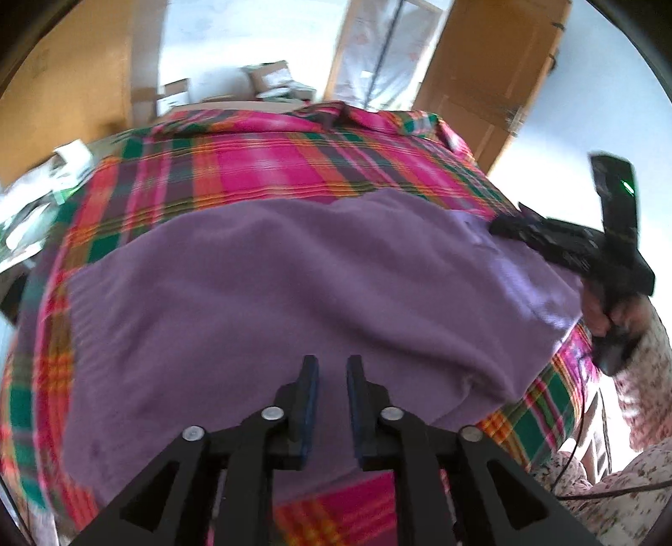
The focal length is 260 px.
Give the depth of the purple knit sweater @ (294, 294) relative to the camera. [inches] Tell me briefly. Answer: Around 5.5 inches.
Depth-wise, the spot at (116, 372) or the plaid cloth @ (260, 167): which comes first? Answer in a sentence. Answer: The spot at (116, 372) is closest.
Please report the distance between the lens and the spot at (192, 278). [inches] Answer in a sentence. Answer: The depth is 4.9 inches.
Depth of the spot at (342, 515) from the viewer? [inches] Answer in a sentence. Answer: It's about 3.5 inches away.
how far between the spot at (498, 173) and the spot at (329, 429)
[inches] Answer in a sentence. Answer: My estimate is 69.2 inches.
How far is the purple knit sweater @ (294, 294) away from the plaid cloth @ (260, 167)? [inches] Tell me briefly. Answer: About 8.2 inches apart.
Between the spot at (400, 95) and the spot at (116, 372), how far is it? [inches] Tell me briefly. Answer: Estimated: 91.7 inches.
Guess how far the spot at (498, 173) is from the lens. [inches] Answer in a sentence. Answer: I'd say 52.4 inches.
